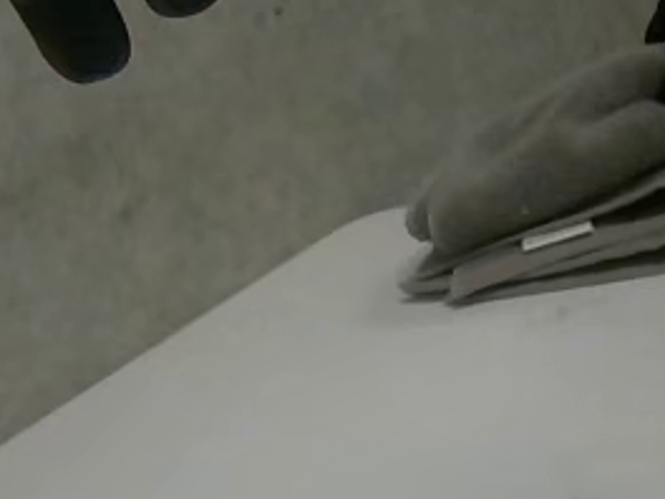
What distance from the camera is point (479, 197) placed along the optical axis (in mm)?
615

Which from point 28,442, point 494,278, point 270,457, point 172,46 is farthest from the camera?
point 172,46

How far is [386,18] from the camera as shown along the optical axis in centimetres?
104.6

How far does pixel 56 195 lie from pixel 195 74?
0.169m

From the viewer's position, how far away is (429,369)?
0.565 m

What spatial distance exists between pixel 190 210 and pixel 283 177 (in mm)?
108

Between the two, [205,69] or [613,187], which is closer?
[613,187]

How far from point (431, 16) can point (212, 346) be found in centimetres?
49.9

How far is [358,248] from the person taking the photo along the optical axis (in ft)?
2.865

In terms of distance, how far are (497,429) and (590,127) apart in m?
0.209

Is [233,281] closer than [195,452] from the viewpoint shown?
No

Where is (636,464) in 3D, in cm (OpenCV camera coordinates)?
(12.6, 9.0, 39.6)

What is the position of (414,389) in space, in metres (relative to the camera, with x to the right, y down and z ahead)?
(0.046, 0.078, 0.548)

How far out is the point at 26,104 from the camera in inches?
30.82

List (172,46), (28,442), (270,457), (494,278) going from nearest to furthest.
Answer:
(270,457) → (494,278) → (28,442) → (172,46)

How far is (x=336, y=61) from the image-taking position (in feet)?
3.270

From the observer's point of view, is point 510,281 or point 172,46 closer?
point 510,281

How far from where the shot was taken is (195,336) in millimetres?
818

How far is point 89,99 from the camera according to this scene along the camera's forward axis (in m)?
0.817

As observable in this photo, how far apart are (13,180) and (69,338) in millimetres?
126

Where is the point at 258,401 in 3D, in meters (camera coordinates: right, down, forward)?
(-0.045, 0.095, 0.623)

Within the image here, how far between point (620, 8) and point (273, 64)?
637mm

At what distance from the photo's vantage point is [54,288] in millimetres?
788
